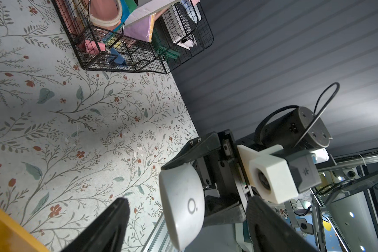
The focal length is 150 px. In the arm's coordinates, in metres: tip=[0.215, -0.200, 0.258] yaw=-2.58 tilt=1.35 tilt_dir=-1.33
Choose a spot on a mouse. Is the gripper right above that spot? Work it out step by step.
Mouse: pixel (181, 205)
Where the gripper would land: (39, 232)
Error right in the picture ≈ 0.017 m
Error up in the picture ≈ 0.005 m
Picture right, in the arm's axes = (cos(yaw), sin(yaw)) = (cos(-2.58), sin(-2.58)) = (-0.846, -0.533)
Picture up, in the arm's axes = (-sin(yaw), cos(yaw)) = (0.533, -0.846)
Move = error right × picture right + error up × picture up = 0.017 × (-0.846, -0.533) + 0.005 × (0.533, -0.846) = (-0.012, -0.013) m
Goal = tip + move = (0.215, -0.200) + (-0.012, -0.013) = (0.203, -0.213) m
Length of the move = √((-0.012)² + (-0.013)²) = 0.018 m
Lined up (within 0.02 m)? 0.018 < 0.02, so yes
